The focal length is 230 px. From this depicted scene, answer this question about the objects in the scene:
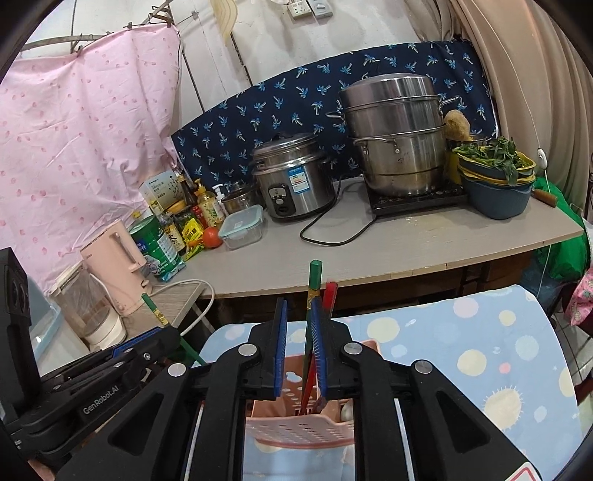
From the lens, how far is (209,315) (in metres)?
0.63

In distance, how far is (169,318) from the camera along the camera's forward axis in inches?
17.74

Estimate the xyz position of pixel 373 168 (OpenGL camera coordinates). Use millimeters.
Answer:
(197, 210, -551)

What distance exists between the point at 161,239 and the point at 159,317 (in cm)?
55.9

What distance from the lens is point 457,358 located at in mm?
241

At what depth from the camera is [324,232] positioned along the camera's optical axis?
621 mm

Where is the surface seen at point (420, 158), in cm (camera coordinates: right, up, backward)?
(29.6, 21.8, -46.9)

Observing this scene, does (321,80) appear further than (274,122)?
No

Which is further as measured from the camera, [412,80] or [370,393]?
[412,80]

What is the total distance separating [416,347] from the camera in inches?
11.38

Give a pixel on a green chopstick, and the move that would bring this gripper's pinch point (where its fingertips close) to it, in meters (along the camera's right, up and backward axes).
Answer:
(315, 281), offset (0.011, 0.015, -0.025)

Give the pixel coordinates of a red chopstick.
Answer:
(329, 292)

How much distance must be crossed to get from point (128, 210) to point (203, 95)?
26.18 inches

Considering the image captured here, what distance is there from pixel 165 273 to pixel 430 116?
895 mm

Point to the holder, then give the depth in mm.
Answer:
(296,425), 155 mm

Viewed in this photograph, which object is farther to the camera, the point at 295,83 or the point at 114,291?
the point at 295,83

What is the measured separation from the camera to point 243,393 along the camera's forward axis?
62 millimetres

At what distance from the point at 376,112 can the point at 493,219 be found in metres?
0.39

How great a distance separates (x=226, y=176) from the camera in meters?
1.04

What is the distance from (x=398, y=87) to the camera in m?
0.39
